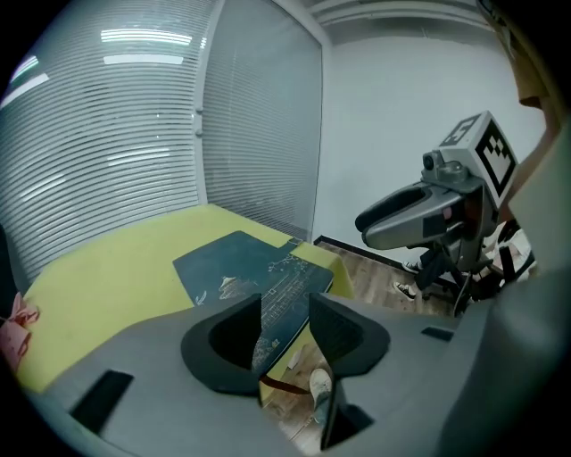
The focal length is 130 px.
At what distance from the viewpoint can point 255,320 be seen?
9.2 cm

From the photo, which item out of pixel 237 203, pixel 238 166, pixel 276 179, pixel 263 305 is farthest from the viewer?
pixel 276 179

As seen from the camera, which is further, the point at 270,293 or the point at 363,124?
the point at 363,124

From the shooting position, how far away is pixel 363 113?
0.92m

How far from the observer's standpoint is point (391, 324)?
0.05 m

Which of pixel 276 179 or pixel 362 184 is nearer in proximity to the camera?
pixel 276 179

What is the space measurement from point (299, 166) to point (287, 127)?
12.35 inches

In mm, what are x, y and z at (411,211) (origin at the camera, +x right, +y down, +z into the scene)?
(106, -15, 89)

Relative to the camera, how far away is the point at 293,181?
3.379ft

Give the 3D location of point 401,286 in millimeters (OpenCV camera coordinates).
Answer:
(1051, 539, 957)

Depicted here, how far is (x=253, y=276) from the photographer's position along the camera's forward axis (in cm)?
16.2

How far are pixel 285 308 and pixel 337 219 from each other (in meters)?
1.41

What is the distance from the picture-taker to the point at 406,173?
3.051 feet

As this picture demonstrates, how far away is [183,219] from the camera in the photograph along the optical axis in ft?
1.27

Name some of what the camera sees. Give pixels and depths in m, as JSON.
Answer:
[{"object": "notebook", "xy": [238, 263], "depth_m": 0.182}]

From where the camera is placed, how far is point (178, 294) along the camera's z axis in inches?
5.30

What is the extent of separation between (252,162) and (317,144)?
29.75 inches

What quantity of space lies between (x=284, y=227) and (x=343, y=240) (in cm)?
78.2
